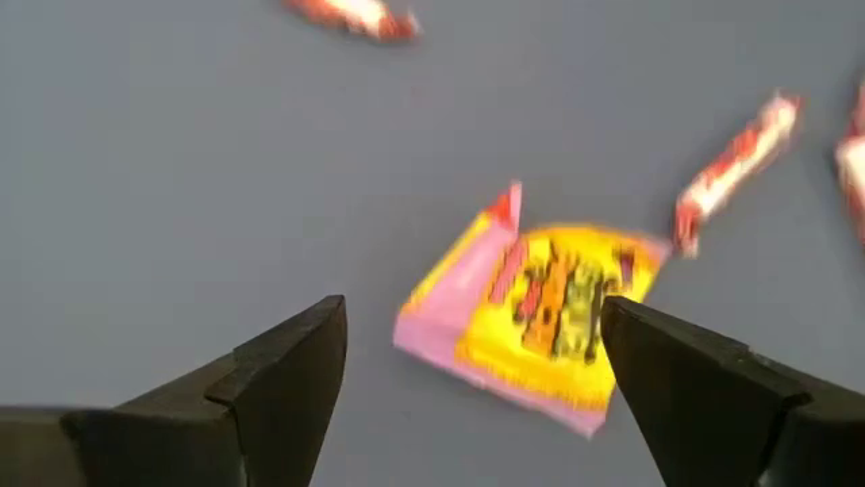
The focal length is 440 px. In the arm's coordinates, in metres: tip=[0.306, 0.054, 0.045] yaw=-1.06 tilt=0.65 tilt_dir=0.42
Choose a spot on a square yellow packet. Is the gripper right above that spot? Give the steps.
Square yellow packet: pixel (534, 322)
Going straight down, the gripper lands at: (460, 337)
Offset right in the image ~ 0.024 m
Offset up in the image ~ 0.005 m
Image right, in the arm's axes = (cos(yaw), sin(yaw)) = (cos(-1.06), sin(-1.06)) = (0.489, -0.872)
Image up, in the arm's axes = (-sin(yaw), cos(yaw)) = (0.872, 0.489)
Move = offset right * image right + offset up * image up = 0.024 * (0.489, -0.872) + 0.005 * (0.872, 0.489) = (0.016, -0.018) m
New position = tip + move = (0.306, 0.054) + (0.016, -0.018) = (0.322, 0.036) m
Length of the move = sqrt(0.016**2 + (-0.018)**2) = 0.024 m
Lined up (within 0.02 m)? 0.024 >= 0.02, so no
